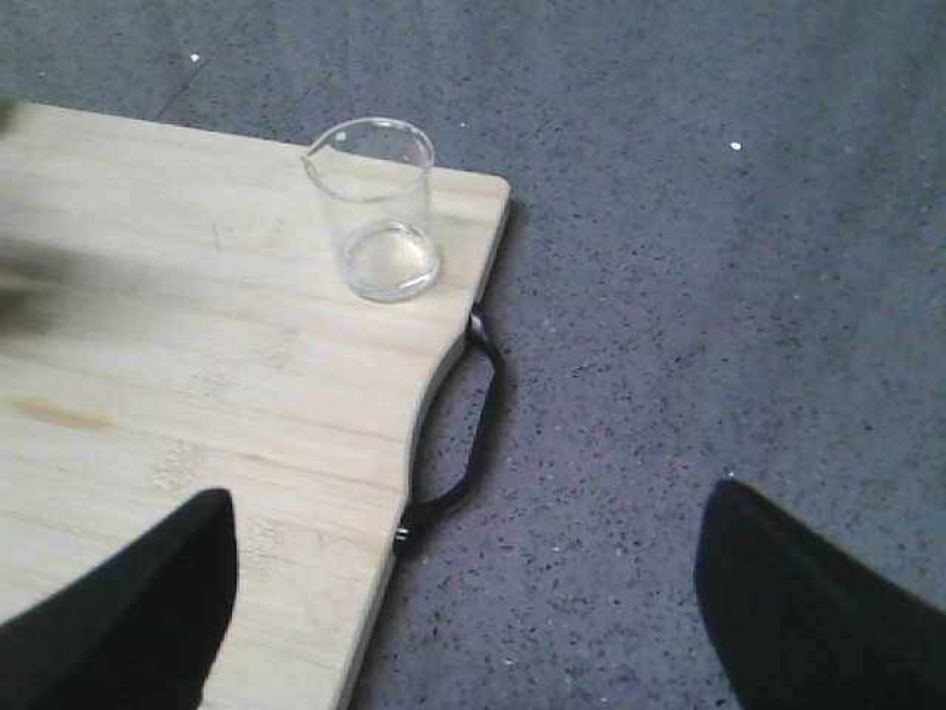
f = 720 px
How far ahead along the tool axis is the black handle at <489, 401> from the TCP? Measure in cm. Use a full sentence. The forward offset of the black handle at <489, 401> from the gripper's fingertips along the tool axis is 15.9 centimeters.
how far is the black handle at <489, 401> off the gripper centerline, left or right? Measure in cm. Use a full sentence. I need to move sideways to line up with the black handle at <489, 401>, and the move is 0.6 centimeters to the right.
